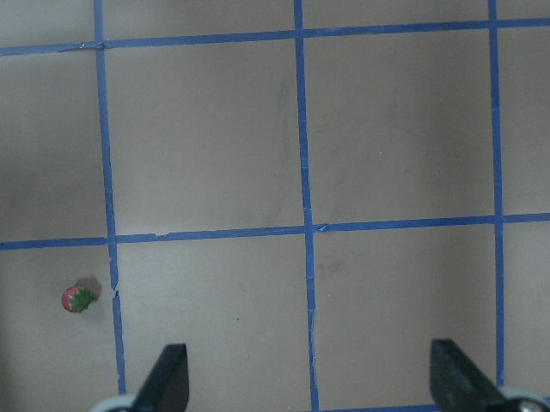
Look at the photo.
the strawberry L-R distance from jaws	left by 0.25 metres
